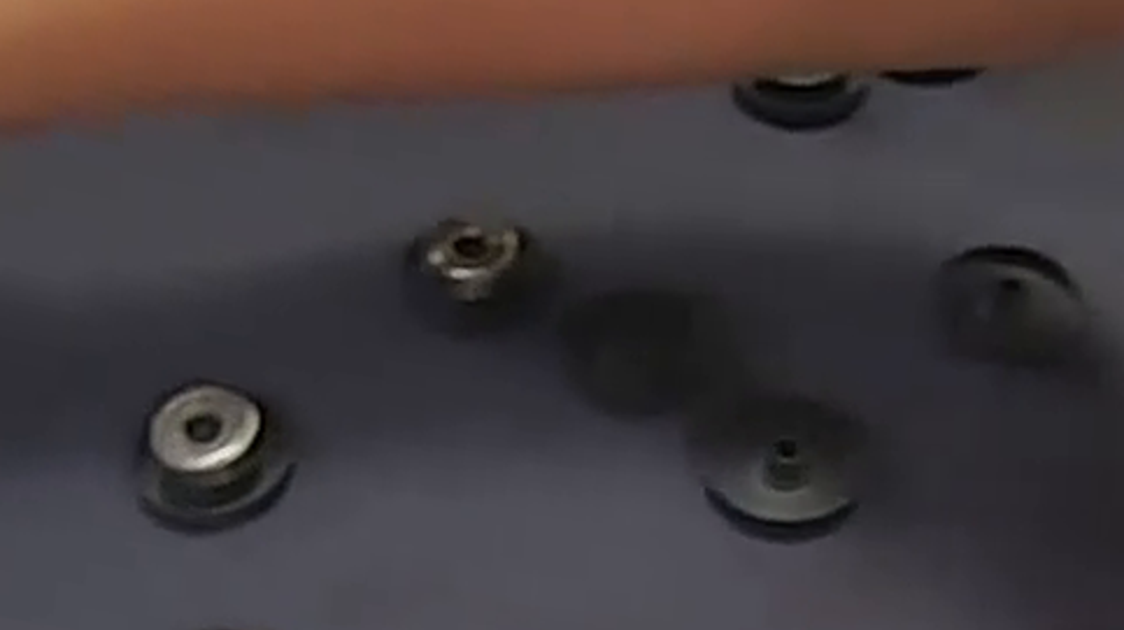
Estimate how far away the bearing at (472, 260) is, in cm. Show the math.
Endpoints: (412, 250), (531, 250)
Real size ≈ 2.7 cm
Apparent size = 531 - 412 = 119 px
Focal length ≈ 1730 px
Depth = focal length · real size / apparent size = 1730 · 2.7 / 119 = 39.3 cm
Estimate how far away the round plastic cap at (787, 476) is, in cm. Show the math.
Endpoints: (696, 466), (862, 467)
Real size ≈ 3.4 cm
Apparent size = √((862 - 696)² + (467 - 466)²) = 166 px
Depth = focal length · real size / apparent size = 1730 · 3.4 / 166 = 35.4 cm
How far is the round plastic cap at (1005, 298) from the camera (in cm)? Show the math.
Endpoints: (939, 306), (1087, 306)
Real size ≈ 3.3 cm
Apparent size = 1087 - 939 = 148 px
Depth = focal length · real size / apparent size = 1730 · 3.3 / 148 = 38.6 cm
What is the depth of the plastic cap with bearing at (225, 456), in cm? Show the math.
Endpoints: (141, 464), (293, 463)
Real size ≈ 3.1 cm
Apparent size = √((293 - 141)² + (464 - 463)²) = 152 px
Depth = focal length · real size / apparent size = 1730 · 3.1 / 152 = 35.3 cm
